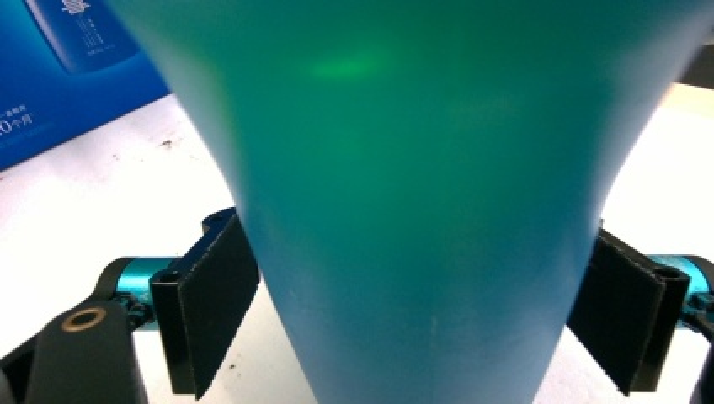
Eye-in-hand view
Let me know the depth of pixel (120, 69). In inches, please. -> Roughly 13.1 inches.
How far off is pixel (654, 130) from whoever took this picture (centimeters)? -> Maybe 24.9 centimeters.
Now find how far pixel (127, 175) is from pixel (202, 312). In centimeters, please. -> 25.1 centimeters
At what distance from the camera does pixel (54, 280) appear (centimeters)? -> 20.7 centimeters, roughly.
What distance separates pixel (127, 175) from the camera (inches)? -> Pixel (127, 175) sits about 10.9 inches away.
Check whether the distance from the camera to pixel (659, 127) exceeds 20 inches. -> no
